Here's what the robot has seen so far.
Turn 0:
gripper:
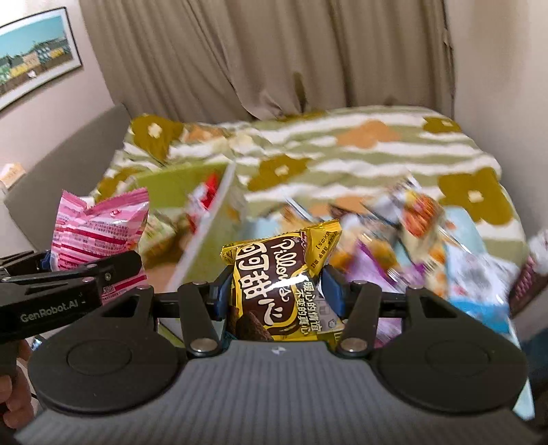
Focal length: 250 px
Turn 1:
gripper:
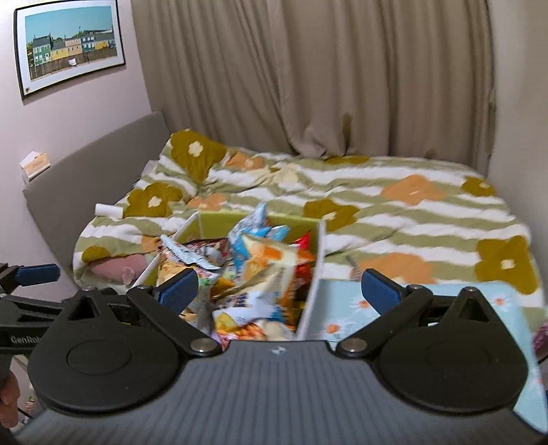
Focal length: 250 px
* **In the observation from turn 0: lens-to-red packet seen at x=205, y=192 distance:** 40.7 cm
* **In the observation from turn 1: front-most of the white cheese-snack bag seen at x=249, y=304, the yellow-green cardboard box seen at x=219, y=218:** the white cheese-snack bag
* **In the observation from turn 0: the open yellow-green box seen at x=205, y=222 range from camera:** 32.0 cm
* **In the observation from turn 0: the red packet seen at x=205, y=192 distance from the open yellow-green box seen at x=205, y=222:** 10.1 cm
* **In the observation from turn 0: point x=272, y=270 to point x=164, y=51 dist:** 163.7 cm
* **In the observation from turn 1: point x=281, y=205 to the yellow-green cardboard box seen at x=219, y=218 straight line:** 56.7 cm
